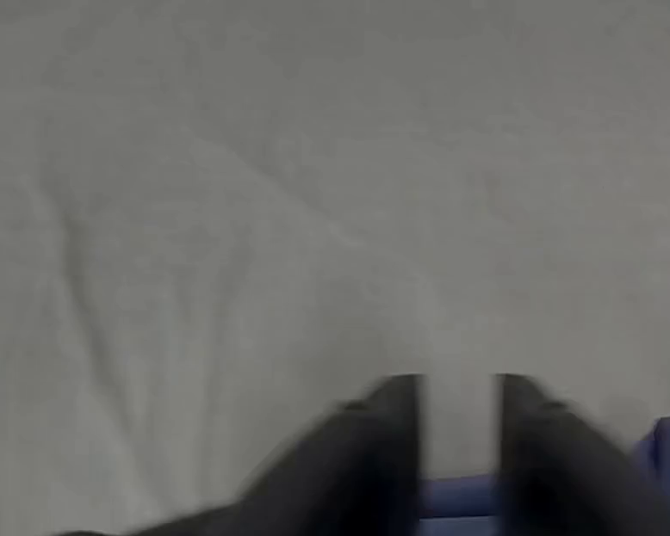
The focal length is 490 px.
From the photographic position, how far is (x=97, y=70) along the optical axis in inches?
18.65

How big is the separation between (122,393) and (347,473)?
0.22 m

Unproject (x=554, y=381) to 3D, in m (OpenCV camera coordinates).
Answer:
(0.119, 0.068, 0.254)

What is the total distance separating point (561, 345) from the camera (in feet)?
0.88

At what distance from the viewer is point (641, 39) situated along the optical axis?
0.53m

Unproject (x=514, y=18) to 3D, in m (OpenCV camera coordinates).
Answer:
(0.236, -0.339, 0.569)

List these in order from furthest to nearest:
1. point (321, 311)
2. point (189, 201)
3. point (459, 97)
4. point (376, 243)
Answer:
point (459, 97) → point (189, 201) → point (376, 243) → point (321, 311)

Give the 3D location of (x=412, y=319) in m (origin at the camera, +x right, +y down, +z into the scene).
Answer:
(0.044, 0.031, 0.285)

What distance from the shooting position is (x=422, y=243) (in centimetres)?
32.1

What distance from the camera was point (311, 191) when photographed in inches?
13.94

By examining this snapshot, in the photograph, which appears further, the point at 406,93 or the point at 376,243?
the point at 406,93

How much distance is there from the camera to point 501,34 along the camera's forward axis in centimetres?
53.0

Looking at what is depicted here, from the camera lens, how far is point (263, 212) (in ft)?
1.13

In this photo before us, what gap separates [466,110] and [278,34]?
0.826ft

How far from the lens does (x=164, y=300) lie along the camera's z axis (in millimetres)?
298

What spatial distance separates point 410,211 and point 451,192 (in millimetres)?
38

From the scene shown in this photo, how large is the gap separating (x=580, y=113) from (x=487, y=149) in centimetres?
12.5

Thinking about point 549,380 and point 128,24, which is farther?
point 128,24

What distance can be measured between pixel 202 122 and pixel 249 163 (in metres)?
0.07

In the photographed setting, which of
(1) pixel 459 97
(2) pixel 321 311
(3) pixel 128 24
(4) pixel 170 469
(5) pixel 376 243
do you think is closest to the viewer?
(4) pixel 170 469

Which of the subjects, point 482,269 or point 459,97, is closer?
point 482,269

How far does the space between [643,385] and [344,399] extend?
0.562 feet

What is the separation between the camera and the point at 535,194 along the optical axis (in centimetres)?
34.5
